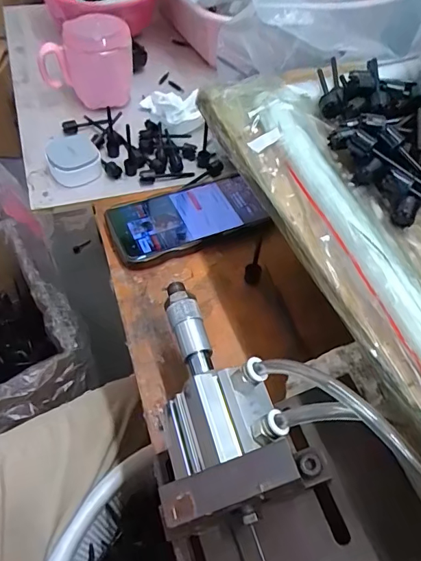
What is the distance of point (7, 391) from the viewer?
23.69 inches

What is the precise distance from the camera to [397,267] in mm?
243

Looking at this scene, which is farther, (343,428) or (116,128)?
(116,128)

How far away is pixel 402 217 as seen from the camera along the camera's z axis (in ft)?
0.891

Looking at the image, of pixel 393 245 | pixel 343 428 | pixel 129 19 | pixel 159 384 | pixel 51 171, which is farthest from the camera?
pixel 129 19

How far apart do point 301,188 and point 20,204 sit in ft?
2.884

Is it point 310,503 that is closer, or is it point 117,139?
point 310,503

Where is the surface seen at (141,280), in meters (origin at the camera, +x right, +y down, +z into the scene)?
(-0.065, 0.000, 0.415)

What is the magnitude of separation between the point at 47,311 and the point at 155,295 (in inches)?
13.55

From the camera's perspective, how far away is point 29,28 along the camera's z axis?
0.671 meters

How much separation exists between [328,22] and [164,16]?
0.416m

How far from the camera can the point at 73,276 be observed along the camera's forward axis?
1.287 m

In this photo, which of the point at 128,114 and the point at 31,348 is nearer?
the point at 128,114

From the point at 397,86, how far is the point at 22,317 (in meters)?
0.778

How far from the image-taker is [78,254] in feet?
4.253

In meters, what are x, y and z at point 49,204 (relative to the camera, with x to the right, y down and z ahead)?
(-0.174, -0.083, 0.472)

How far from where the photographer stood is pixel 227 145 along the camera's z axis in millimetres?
342

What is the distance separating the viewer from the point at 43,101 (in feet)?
1.865

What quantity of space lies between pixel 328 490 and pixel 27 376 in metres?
0.478

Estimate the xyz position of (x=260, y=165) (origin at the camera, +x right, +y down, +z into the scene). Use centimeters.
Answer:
(3.6, -8.3, 31.4)

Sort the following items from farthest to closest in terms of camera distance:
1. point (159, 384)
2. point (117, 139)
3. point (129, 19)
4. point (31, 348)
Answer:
point (31, 348) → point (129, 19) → point (117, 139) → point (159, 384)

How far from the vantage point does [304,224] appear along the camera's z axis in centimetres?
28.0

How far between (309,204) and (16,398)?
504 mm
